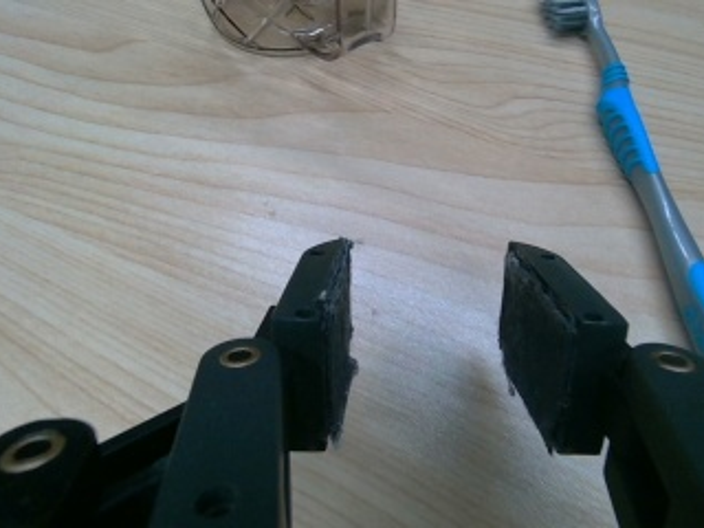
* **pixel (115, 53) vs pixel (379, 203) nearer camera:** Pixel (379, 203)
* **greater camera distance (pixel (31, 298), pixel (597, 372)):** Pixel (31, 298)
* **pixel (324, 157) depth from viewpoint:** 15.9 cm
* **Euclidean distance pixel (31, 298) to pixel (597, 372):** 14.6 cm
